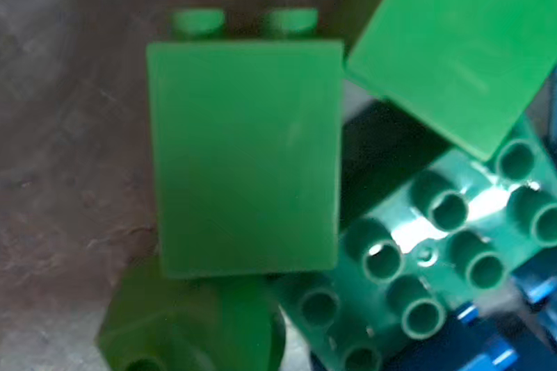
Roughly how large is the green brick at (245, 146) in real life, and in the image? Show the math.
Actual size ≈ 3.9 cm
Opposite edges: (245, 40), (246, 274)
Size in the image = √((246 - 245)² + (274 - 40)²) = 234 px
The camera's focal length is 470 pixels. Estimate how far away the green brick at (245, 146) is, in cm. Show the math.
Distance from the camera = focal length · actual size / size in the image = 470 · 3.9 / 234 = 7.8 cm
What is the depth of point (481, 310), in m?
0.130
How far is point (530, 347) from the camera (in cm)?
12.7
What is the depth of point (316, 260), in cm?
8.7
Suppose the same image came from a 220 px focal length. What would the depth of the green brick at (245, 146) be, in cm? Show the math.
Distance from the camera = focal length · actual size / size in the image = 220 · 3.9 / 234 = 3.7 cm
